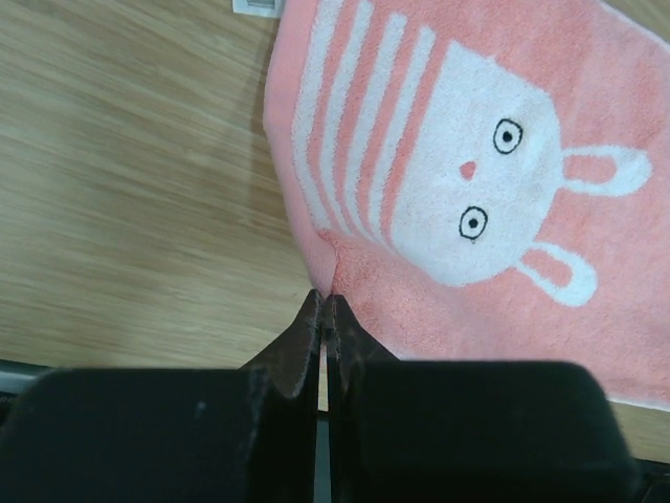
Depth check: which is nearer the camera, point (423, 175) or point (641, 301)?
Point (423, 175)
I'm wondering how far point (337, 311) is from point (590, 220).
Approx. 0.238m
Is point (590, 220) or is point (337, 311) the farther one from the camera?
Point (590, 220)
Which object lies further away from the lens, point (598, 239) or point (131, 27)?
Point (598, 239)
Please tell me the depth of point (226, 45) as seen from the camera.
Approx. 0.181m
Length of the straight line joining point (423, 175) and point (598, 239)?
Approx. 0.149m
